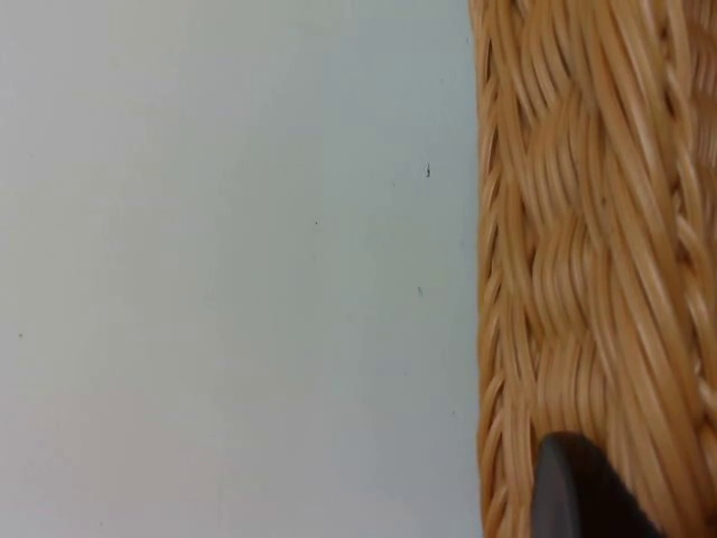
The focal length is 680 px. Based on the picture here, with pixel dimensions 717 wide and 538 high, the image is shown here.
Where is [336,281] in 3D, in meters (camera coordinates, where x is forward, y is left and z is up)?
(0.296, 0.011, 0.000)

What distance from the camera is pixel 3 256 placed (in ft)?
0.760

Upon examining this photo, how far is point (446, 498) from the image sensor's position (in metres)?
0.306

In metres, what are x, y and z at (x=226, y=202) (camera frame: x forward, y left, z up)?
(0.276, 0.055, 0.032)

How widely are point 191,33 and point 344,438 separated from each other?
0.177 m

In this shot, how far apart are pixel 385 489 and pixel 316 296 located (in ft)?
0.283

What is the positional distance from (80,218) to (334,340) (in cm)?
11.0

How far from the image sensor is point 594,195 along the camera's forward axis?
0.121 metres

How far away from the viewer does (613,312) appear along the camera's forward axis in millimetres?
112

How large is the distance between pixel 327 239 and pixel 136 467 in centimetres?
11.9

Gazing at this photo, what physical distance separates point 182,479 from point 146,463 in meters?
0.014

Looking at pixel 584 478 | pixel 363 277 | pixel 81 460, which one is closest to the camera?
pixel 584 478

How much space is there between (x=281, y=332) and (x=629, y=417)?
7.38 inches

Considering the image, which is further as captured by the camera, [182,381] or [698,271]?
[182,381]

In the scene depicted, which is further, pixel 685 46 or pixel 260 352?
pixel 260 352

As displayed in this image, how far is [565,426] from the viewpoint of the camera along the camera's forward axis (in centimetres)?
11.7

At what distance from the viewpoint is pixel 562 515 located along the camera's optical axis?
91 mm

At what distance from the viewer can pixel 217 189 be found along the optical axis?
0.275 metres

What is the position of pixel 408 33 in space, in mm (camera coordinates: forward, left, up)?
(343, -23, 123)

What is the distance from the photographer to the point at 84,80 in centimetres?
25.6

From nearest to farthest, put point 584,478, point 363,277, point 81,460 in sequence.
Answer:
1. point 584,478
2. point 81,460
3. point 363,277

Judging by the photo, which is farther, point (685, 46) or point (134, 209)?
point (134, 209)

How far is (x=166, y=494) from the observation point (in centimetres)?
24.5
